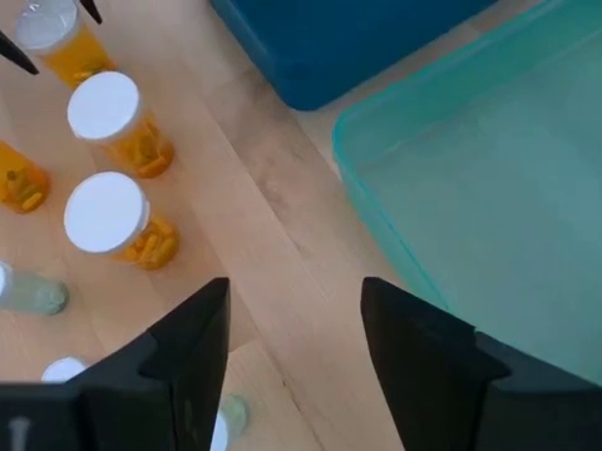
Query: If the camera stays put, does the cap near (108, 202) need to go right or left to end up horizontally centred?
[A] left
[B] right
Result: B
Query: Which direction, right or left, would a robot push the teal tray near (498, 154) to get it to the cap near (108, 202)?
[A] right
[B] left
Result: B
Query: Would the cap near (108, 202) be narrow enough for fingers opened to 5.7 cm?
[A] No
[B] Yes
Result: B
